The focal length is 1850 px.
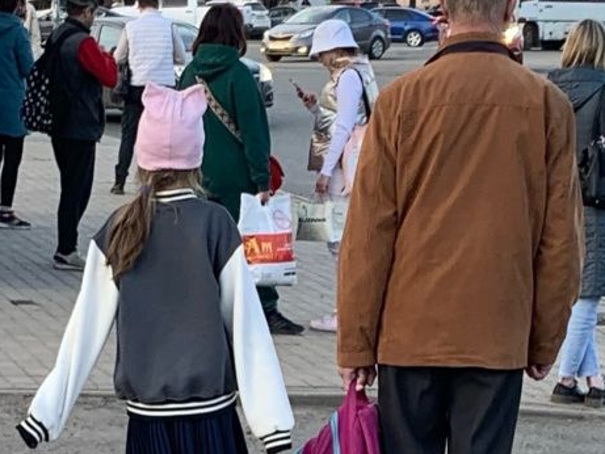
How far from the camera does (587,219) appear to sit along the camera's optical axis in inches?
339

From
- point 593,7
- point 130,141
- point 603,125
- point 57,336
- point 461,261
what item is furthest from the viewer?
point 593,7

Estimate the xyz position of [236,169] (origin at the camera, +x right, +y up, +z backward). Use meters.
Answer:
(-0.33, 0.29, -9.42)

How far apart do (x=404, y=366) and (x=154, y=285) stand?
656 millimetres

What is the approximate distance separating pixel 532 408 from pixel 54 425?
4.33m

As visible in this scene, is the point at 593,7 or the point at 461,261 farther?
the point at 593,7

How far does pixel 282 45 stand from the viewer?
50.1m

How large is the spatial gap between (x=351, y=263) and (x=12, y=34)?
9530 millimetres

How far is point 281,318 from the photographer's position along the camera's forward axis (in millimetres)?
10303

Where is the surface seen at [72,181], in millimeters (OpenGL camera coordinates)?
(-1527, 301, -12263)

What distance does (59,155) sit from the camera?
12479mm

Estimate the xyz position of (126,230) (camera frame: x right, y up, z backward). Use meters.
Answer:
(-0.44, -0.01, -4.59)

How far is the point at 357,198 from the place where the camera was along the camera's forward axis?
4520mm

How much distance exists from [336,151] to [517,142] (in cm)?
546

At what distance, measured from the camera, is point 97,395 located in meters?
8.32

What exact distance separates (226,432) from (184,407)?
0.13 m

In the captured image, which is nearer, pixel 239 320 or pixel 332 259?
pixel 239 320

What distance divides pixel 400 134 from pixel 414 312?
16.9 inches

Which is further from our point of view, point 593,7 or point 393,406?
point 593,7

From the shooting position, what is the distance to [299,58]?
50.8 m

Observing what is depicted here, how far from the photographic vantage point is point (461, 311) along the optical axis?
4.41 meters

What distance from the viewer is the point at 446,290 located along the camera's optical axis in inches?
174

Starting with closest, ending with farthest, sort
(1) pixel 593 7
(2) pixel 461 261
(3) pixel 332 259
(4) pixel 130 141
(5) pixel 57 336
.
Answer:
1. (2) pixel 461 261
2. (5) pixel 57 336
3. (3) pixel 332 259
4. (4) pixel 130 141
5. (1) pixel 593 7
